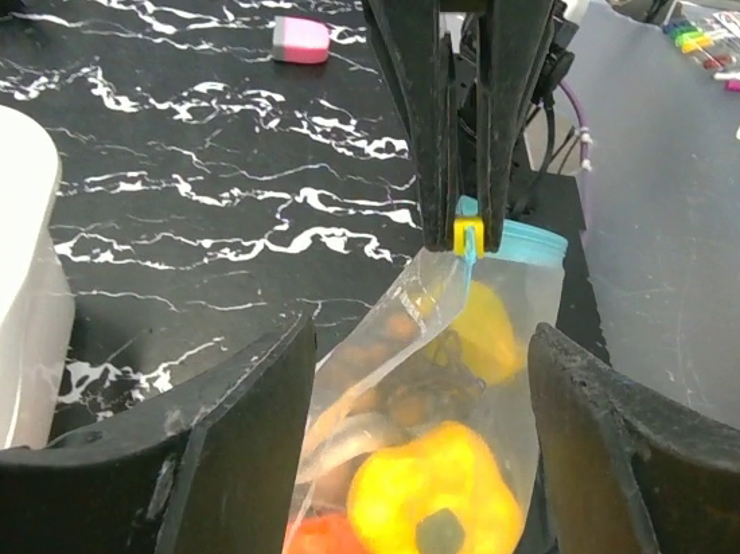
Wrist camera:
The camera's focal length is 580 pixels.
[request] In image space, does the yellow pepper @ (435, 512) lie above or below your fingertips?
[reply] below
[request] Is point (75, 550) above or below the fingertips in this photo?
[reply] below
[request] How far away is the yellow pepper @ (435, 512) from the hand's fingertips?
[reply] 12.8 cm
